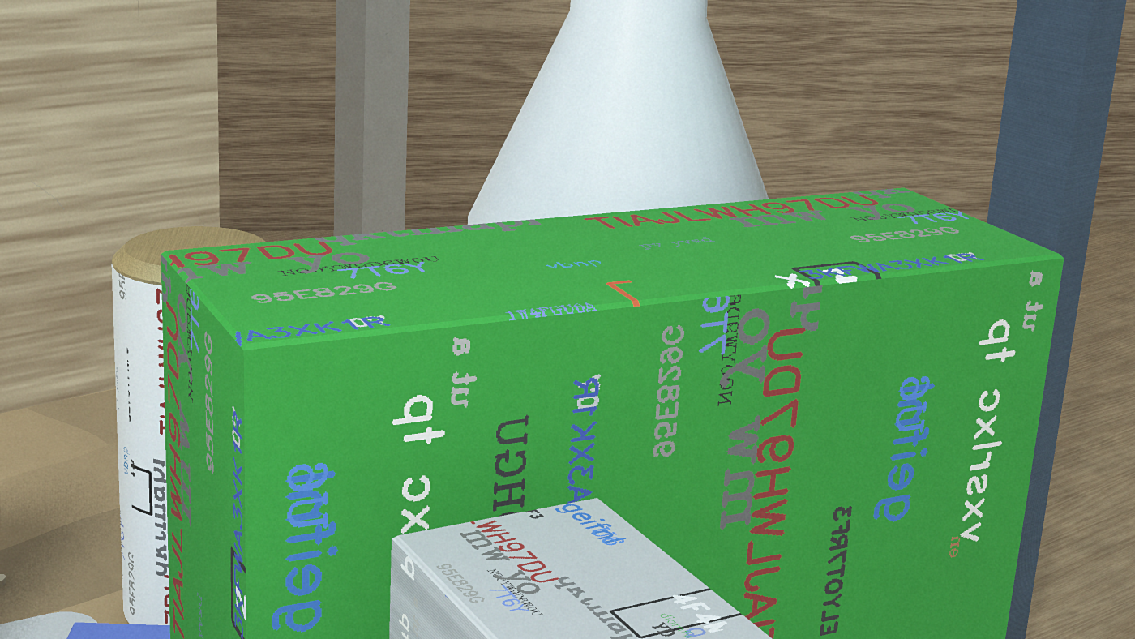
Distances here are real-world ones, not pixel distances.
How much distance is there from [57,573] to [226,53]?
8.419ft

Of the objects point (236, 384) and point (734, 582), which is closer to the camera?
point (236, 384)

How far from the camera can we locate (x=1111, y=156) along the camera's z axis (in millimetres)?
3569

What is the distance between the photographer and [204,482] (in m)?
0.314

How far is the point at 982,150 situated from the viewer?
3.499 m

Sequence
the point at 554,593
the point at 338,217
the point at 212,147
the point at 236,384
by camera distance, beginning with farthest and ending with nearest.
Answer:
the point at 338,217 → the point at 212,147 → the point at 236,384 → the point at 554,593

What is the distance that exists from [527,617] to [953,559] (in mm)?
141

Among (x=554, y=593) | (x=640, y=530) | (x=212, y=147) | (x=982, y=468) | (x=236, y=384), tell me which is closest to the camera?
(x=554, y=593)

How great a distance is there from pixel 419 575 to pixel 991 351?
140mm

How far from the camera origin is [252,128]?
315.5 centimetres

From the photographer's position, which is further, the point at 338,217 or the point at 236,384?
the point at 338,217

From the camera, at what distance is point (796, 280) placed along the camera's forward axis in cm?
32.9

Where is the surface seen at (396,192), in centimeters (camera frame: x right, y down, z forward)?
(-22.4, -16.7, 231.2)

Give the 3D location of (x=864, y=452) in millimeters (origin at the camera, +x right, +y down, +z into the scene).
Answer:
(59, 26, 348)

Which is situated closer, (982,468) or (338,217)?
(982,468)

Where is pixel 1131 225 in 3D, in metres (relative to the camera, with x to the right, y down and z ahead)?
(1.149, -0.191, 3.581)

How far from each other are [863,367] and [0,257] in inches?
25.74

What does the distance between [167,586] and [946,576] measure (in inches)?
11.65

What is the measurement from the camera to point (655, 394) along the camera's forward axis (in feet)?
1.051

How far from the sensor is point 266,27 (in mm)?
3101

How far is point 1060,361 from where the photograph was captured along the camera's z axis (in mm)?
1672

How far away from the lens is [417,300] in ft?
1.005

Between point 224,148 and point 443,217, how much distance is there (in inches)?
16.71
